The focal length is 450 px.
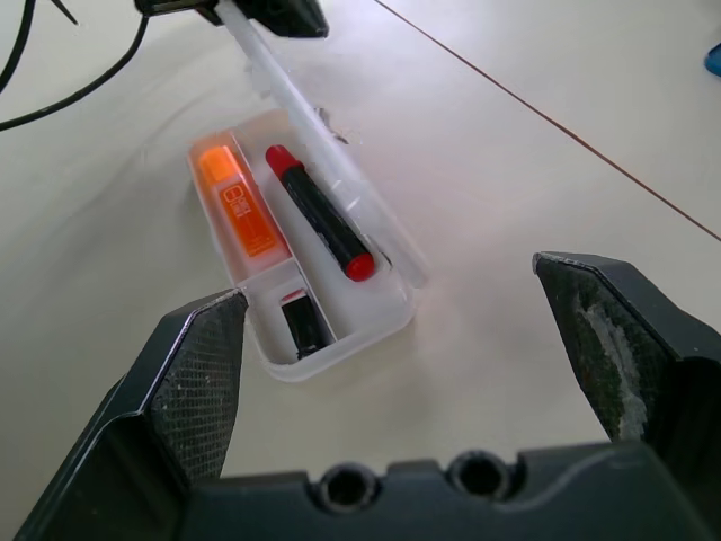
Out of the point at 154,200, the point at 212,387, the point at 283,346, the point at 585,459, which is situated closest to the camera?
the point at 585,459

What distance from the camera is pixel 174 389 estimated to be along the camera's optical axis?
6.7cm

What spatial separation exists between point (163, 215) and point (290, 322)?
138 mm

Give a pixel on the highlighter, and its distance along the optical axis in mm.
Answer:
[239,211], 275 mm

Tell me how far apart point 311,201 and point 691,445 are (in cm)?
22.8

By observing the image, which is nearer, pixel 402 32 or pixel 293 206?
pixel 293 206

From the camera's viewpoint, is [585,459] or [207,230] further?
[207,230]

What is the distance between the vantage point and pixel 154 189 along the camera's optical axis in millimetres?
321

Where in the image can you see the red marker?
[320, 232]

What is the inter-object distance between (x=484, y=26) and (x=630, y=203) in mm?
219

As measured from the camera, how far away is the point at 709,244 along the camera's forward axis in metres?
0.247

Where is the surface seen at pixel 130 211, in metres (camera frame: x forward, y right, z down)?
(0.312, -0.158, -0.042)

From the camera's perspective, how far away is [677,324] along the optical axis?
63 mm

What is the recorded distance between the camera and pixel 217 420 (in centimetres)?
8.0

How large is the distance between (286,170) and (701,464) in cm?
25.5

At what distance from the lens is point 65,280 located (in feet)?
0.935

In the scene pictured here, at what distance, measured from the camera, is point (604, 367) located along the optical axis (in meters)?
0.076

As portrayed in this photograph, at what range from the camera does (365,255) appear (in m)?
0.240

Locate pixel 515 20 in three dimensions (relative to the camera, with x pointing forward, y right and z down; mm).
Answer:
(389, 142, -221)
